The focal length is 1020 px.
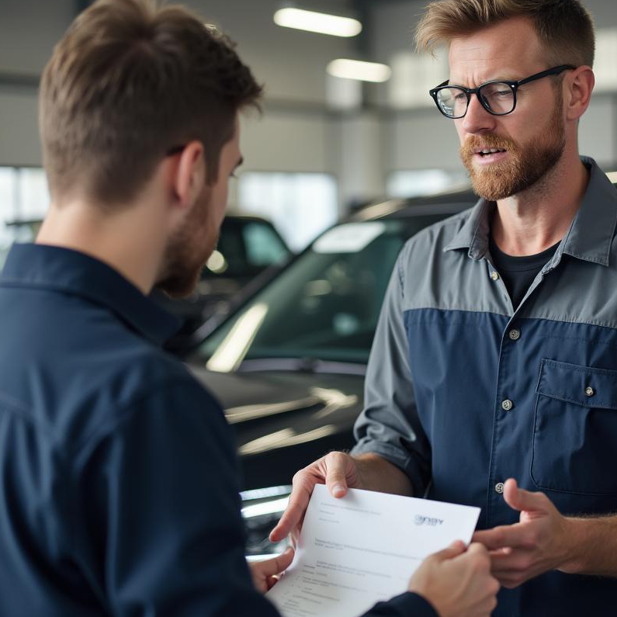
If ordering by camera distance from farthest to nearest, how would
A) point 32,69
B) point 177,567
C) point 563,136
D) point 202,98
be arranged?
point 32,69
point 563,136
point 202,98
point 177,567

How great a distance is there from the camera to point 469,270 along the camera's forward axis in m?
2.06

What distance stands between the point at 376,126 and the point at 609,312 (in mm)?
19275

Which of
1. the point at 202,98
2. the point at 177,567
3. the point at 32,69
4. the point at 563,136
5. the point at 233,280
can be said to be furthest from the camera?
the point at 32,69

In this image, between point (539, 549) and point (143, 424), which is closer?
point (143, 424)

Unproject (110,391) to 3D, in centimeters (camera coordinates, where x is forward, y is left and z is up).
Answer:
(107, 21, -9)

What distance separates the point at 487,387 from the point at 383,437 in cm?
27

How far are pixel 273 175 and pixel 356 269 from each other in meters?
16.1

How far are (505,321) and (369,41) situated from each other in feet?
63.2

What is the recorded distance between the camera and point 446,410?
6.52ft

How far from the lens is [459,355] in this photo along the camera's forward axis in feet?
6.53

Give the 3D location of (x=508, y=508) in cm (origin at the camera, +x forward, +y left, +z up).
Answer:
(189, -37, -37)

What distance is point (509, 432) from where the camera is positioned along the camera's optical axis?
6.22ft

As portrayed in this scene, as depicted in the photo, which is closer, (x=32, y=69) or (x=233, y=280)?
(x=233, y=280)

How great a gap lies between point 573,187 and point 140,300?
1098 millimetres

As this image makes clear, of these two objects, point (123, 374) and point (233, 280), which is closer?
point (123, 374)

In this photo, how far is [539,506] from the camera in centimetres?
152

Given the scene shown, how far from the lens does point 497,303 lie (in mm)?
1970

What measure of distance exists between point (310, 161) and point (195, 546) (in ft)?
63.6

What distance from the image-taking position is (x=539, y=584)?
6.10 ft

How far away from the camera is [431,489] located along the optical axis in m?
2.07

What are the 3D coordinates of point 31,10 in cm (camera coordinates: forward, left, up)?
(1561, 416, 448)

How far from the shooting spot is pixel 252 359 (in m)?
3.60
